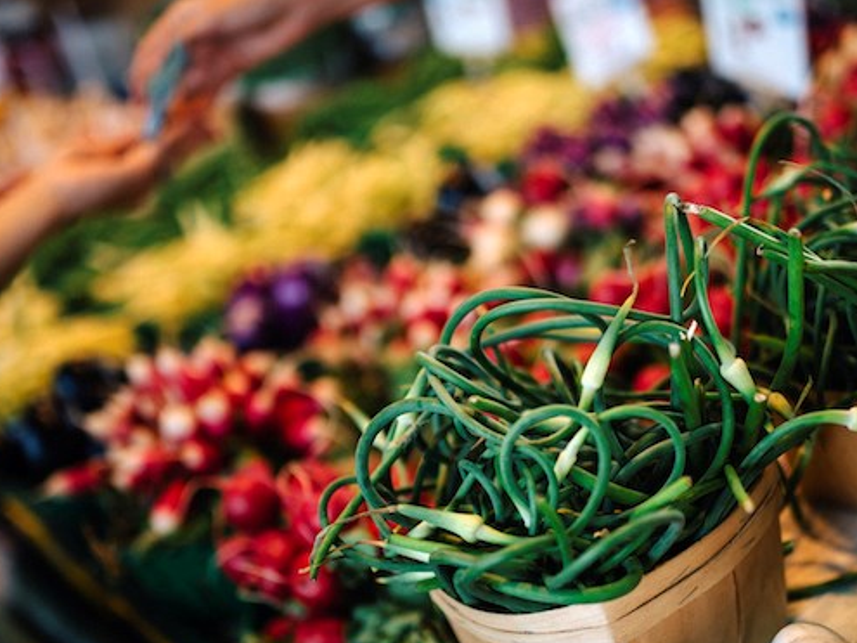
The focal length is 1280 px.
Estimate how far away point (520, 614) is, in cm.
56.9
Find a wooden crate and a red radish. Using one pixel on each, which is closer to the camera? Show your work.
Wooden crate: at (641, 636), depth ≈ 55.8 cm
Red radish: at (260, 562), depth ≈ 78.5 cm
Comparison: 55.8 < 78.5
Answer: wooden crate
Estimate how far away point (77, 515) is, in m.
1.054
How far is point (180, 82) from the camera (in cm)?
100.2
